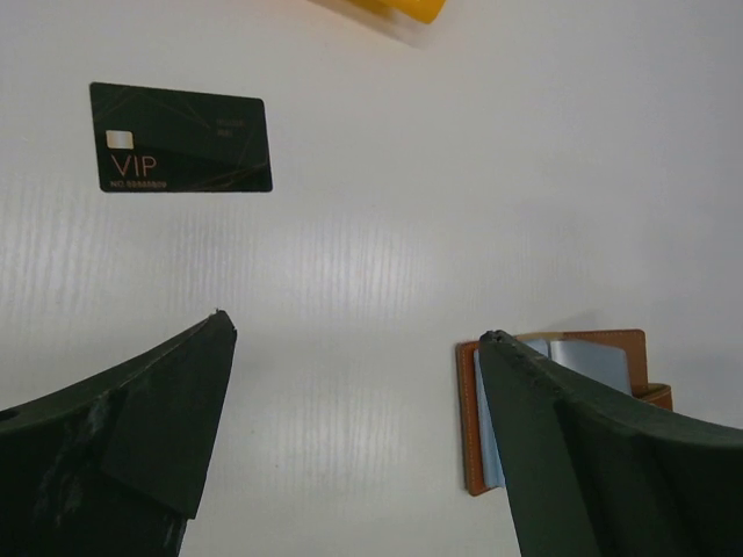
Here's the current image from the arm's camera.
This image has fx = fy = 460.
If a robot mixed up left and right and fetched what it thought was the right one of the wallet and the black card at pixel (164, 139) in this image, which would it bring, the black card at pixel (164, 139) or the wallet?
the black card
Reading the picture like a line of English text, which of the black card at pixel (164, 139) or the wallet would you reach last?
the wallet
